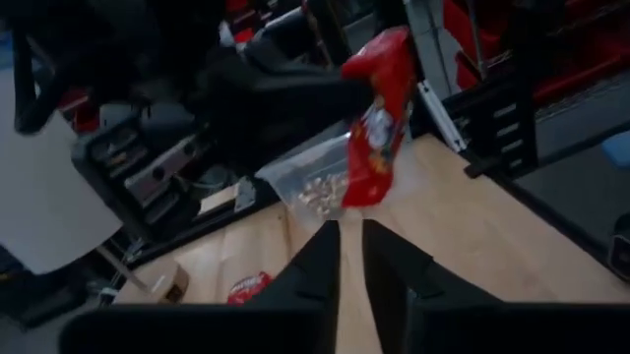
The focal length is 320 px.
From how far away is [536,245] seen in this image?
0.360 m

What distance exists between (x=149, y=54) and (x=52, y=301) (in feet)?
10.230

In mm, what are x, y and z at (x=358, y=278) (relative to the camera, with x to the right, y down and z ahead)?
(56, 134, 430)

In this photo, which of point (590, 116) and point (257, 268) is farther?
point (590, 116)

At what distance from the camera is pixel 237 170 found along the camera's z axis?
177mm

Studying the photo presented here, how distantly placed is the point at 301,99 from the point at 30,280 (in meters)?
3.132

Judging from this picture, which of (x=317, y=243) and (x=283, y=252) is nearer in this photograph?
(x=317, y=243)

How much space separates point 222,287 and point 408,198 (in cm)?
34.3

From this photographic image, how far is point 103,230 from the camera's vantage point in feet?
1.525

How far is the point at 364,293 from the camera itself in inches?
16.01

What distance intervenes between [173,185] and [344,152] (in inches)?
13.25

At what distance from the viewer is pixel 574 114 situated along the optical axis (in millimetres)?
1655

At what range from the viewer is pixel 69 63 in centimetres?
19.3

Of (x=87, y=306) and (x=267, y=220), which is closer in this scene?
(x=267, y=220)

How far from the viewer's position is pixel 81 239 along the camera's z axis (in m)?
0.445

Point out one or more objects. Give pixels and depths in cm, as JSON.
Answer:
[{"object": "packet", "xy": [375, 128], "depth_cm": 14.9}]

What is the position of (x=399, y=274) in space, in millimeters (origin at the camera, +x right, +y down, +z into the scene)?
(17, 20, 68)

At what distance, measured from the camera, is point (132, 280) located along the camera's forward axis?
1.824 feet
